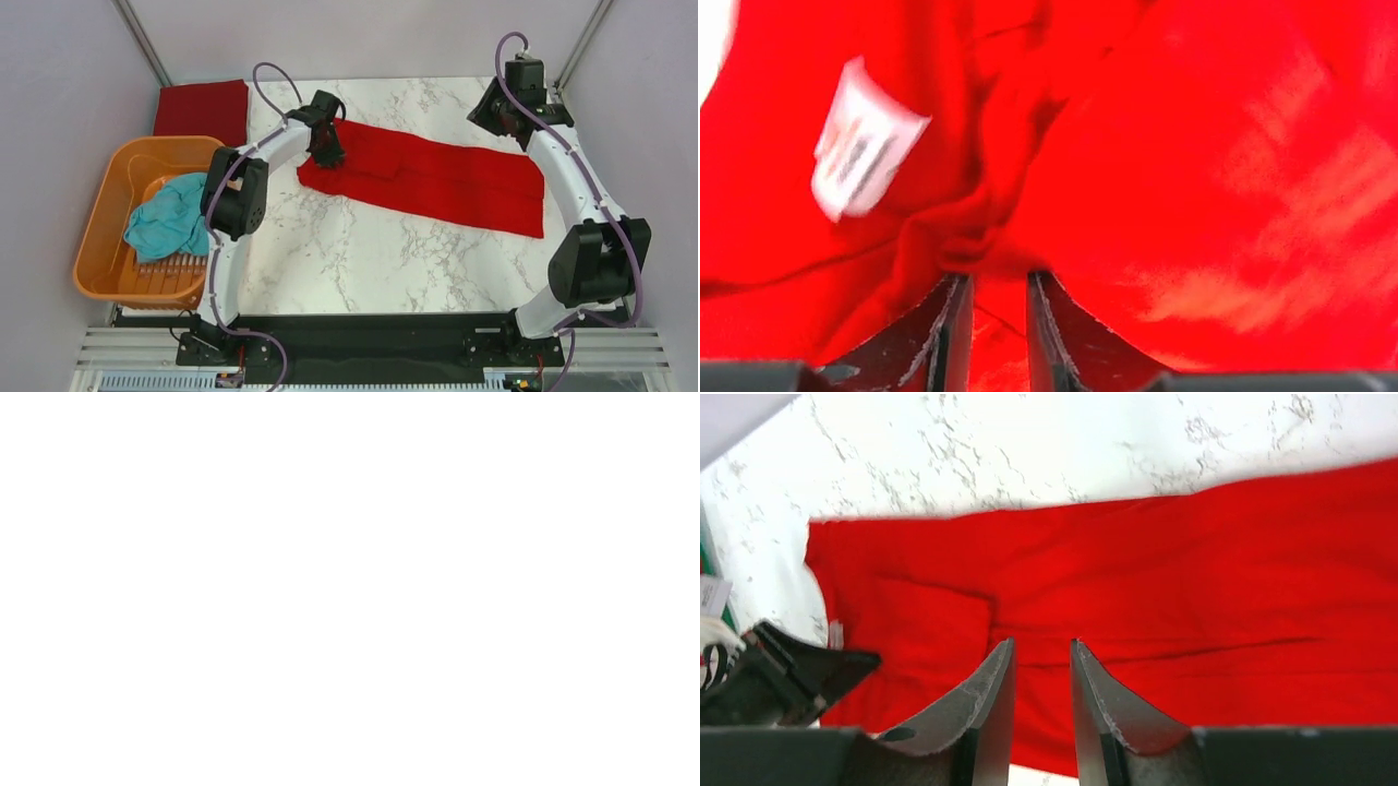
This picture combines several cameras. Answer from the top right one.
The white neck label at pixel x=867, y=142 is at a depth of 115mm.
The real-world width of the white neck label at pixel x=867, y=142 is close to 19mm.
